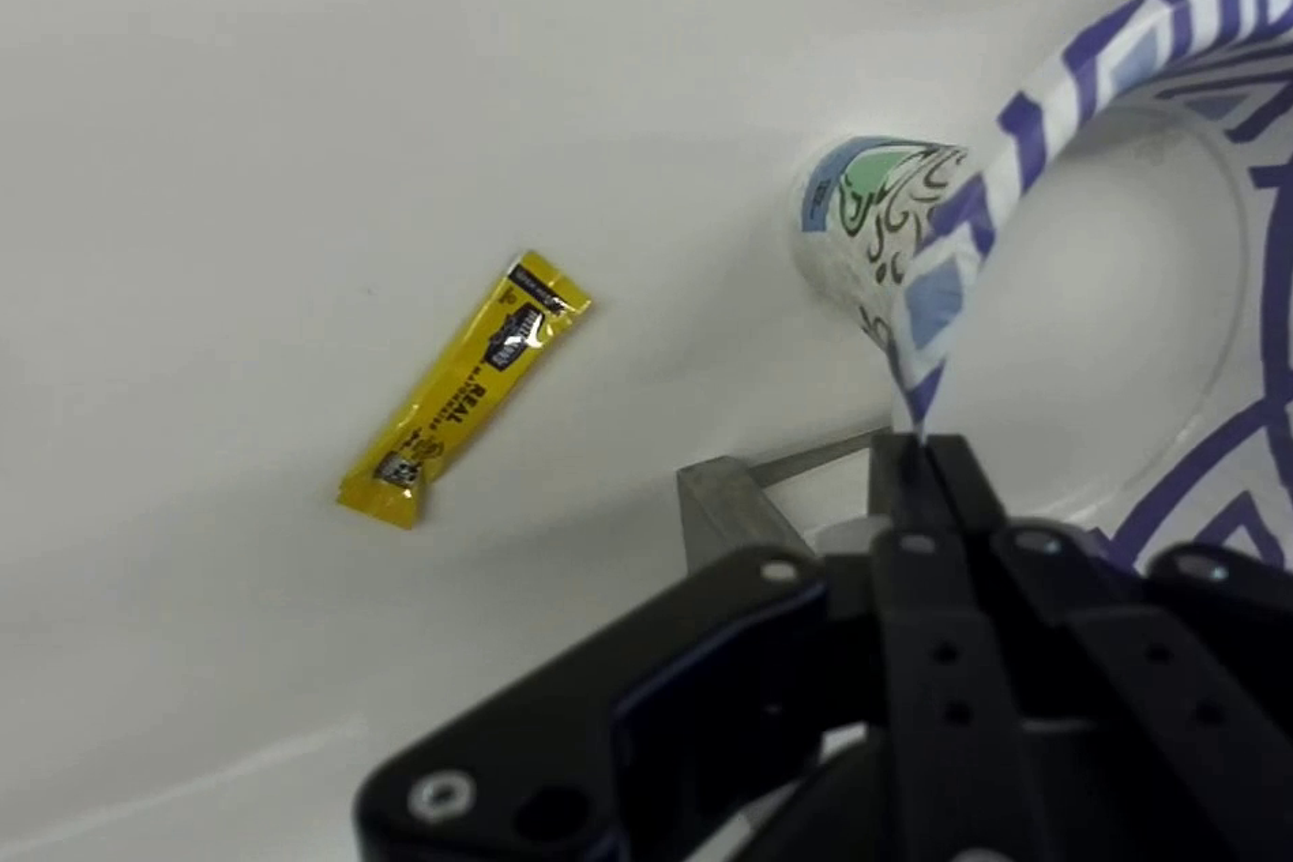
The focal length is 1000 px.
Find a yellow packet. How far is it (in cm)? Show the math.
Location: (463, 388)
Edges: (364, 515), (562, 273)
Apparent size = sqrt((562 - 364)**2 + (515 - 273)**2) = 313 px
Physical size ~ 11.0 cm
Depth = focal length * physical size / apparent size = 1000 * 11.0 / 313 = 35.1 cm
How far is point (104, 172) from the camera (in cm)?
28.0
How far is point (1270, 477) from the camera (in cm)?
23.9
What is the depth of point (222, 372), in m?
0.314
